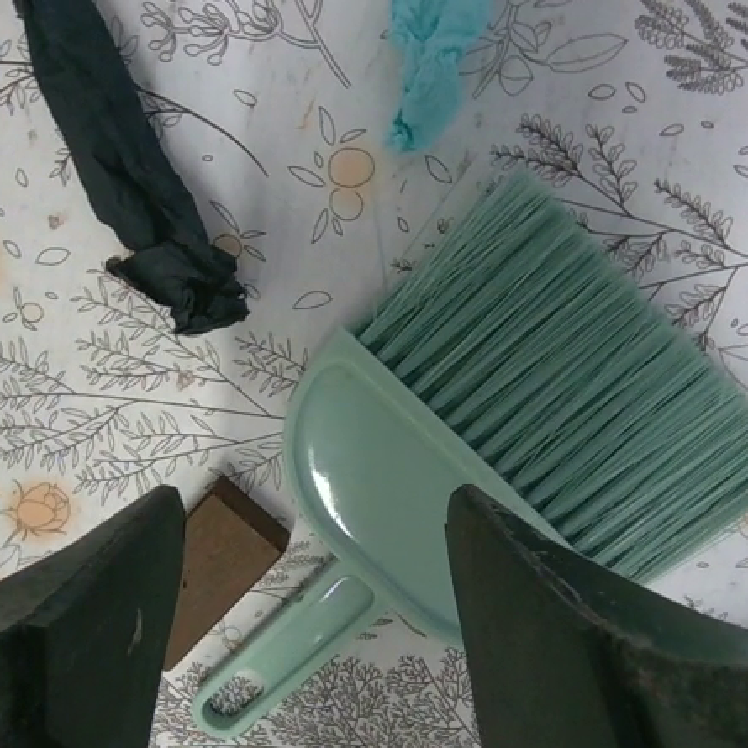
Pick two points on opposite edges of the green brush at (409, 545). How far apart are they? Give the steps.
Actual size ≈ 19.6 cm
Edges: (207, 729), (663, 316)
Size in the image = sqrt((663 - 207)^2 + (729 - 316)^2) = 615 px
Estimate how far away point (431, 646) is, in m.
0.237
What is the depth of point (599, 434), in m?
0.206
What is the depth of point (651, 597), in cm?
9.2
